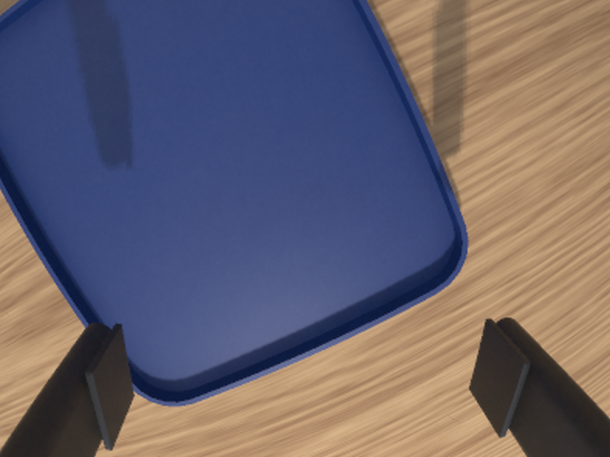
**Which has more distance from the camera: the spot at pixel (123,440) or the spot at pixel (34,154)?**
The spot at pixel (123,440)

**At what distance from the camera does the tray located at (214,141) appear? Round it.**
0.14 meters

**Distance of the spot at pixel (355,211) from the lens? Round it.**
0.15 meters

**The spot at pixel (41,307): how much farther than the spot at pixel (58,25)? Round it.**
0.03 meters

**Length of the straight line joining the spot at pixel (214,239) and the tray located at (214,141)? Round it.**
0.03 meters

